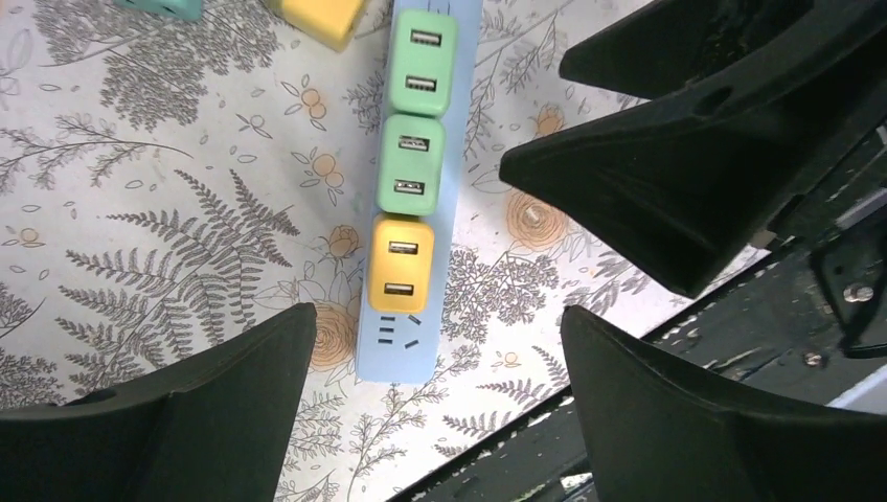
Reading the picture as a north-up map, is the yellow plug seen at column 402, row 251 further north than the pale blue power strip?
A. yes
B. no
A. yes
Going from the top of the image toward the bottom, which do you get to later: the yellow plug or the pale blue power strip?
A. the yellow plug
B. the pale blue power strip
B. the pale blue power strip
